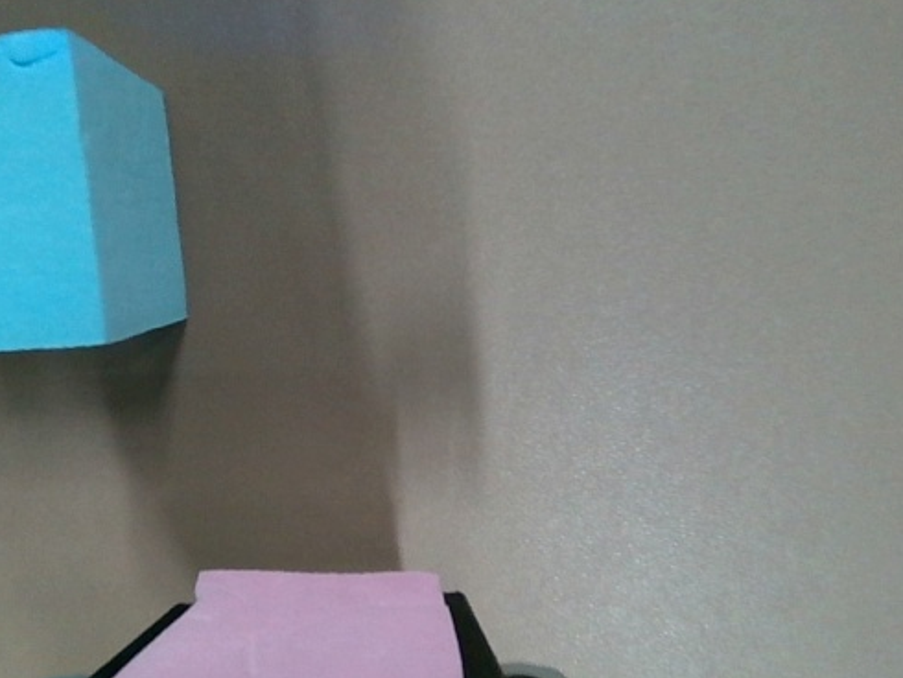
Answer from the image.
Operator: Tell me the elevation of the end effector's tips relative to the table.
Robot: 4.2 cm
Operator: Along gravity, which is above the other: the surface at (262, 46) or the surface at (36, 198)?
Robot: the surface at (36, 198)
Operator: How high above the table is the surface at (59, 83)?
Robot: 5.7 cm
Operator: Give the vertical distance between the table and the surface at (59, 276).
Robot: 5.8 cm
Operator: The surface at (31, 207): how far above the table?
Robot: 5.8 cm
